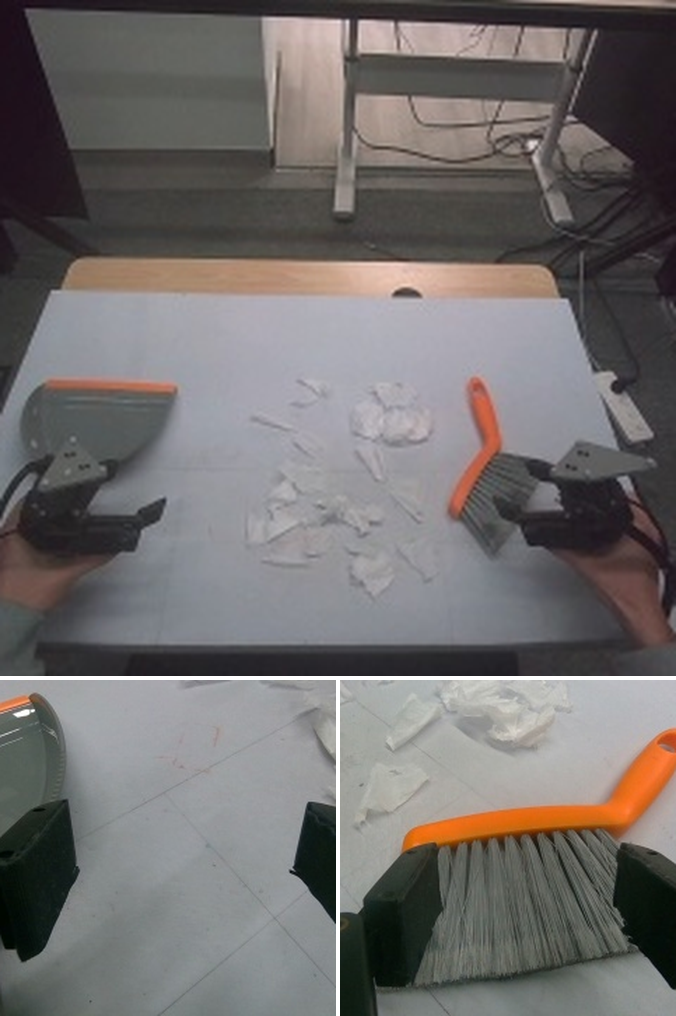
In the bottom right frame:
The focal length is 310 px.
> How much farther from the viewer is the spot at pixel column 581, row 724 than the spot at pixel column 426, row 897?
a. 2.9 inches
b. 1.5 inches
c. 5.8 inches
d. 11.6 inches
c. 5.8 inches
> Let me know the depth of the brush at pixel column 534, row 883.
a. 11.1 inches
b. 5.4 inches
c. 46.7 inches
d. 22.8 inches
b. 5.4 inches
> What's the depth to the spot at pixel column 555, row 865?
a. 5.7 inches
b. 3.0 inches
c. 1.6 inches
a. 5.7 inches
> Estimate the camera's range to the spot at pixel column 552, row 971.
a. 9.2 inches
b. 2.8 inches
c. 5.0 inches
c. 5.0 inches
> depth of the spot at pixel column 644, row 798
a. 12.0 inches
b. 20.7 inches
c. 7.0 inches
c. 7.0 inches
> Is the spot at pixel column 567, row 725 at less than 5 inches from the camera?
a. No
b. Yes
a. No
> How far into the scene is the spot at pixel column 469, row 786, counting from the camera?
a. 4.8 inches
b. 7.5 inches
b. 7.5 inches
